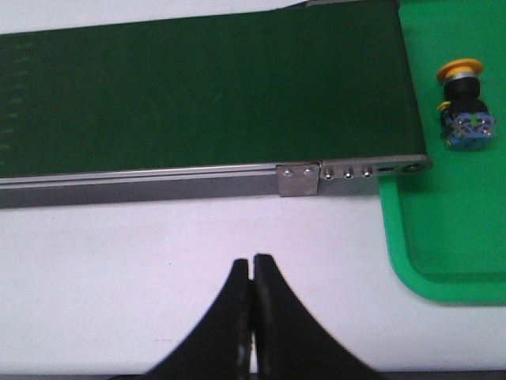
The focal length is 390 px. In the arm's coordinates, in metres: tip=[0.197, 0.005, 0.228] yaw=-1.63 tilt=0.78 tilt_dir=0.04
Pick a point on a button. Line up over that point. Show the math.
Button: at (462, 104)
Where the gripper would land: (285, 329)
Offset right in the picture ≈ 0.162 m
Offset up in the picture ≈ 0.176 m
Picture right, in the arm's axes = (cos(yaw), sin(yaw)) = (cos(-1.63), sin(-1.63)) = (-0.059, -0.998)
Picture up, in the arm's axes = (-sin(yaw), cos(yaw)) = (0.998, -0.059)
Move = offset right × picture right + offset up × picture up = 0.162 × (-0.059, -0.998) + 0.176 × (0.998, -0.059) = (0.166, -0.172) m
Target = tip + move = (0.197, 0.005) + (0.166, -0.172) = (0.363, -0.167) m
Distance to move = √(0.166² + (-0.172)²) = 0.239 m
Lined up before the move (within 0.02 m)? 0.239 ≥ 0.02, so no
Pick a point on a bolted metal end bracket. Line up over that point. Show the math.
Bolted metal end bracket: at (300, 179)
Where the gripper would land: (285, 329)
Offset right in the picture ≈ 0.019 m
Offset up in the picture ≈ 0.107 m
Picture right, in the arm's axes = (cos(yaw), sin(yaw)) = (cos(-1.63), sin(-1.63)) = (-0.059, -0.998)
Picture up, in the arm's axes = (-sin(yaw), cos(yaw)) = (0.998, -0.059)
Move = offset right × picture right + offset up × picture up = 0.019 × (-0.059, -0.998) + 0.107 × (0.998, -0.059) = (0.106, -0.025) m
Target = tip + move = (0.197, 0.005) + (0.106, -0.025) = (0.303, -0.020) m
Distance to move = √(0.106² + (-0.025)²) = 0.109 m
Lined up before the move (within 0.02 m)? 0.109 ≥ 0.02, so no
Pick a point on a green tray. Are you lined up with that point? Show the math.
Green tray: at (443, 238)
Where the gripper would land: (285, 329)
Offset right in the picture ≈ 0.132 m
Offset up in the picture ≈ 0.067 m
Picture right, in the arm's axes = (cos(yaw), sin(yaw)) = (cos(-1.63), sin(-1.63)) = (-0.059, -0.998)
Picture up, in the arm's axes = (-sin(yaw), cos(yaw)) = (0.998, -0.059)
Move = offset right × picture right + offset up × picture up = 0.132 × (-0.059, -0.998) + 0.067 × (0.998, -0.059) = (0.059, -0.136) m
Target = tip + move = (0.197, 0.005) + (0.059, -0.136) = (0.256, -0.131) m
Distance to move = √(0.059² + (-0.136)²) = 0.148 m
Lined up (within 0.02 m)? 0.148 ≥ 0.02, so no
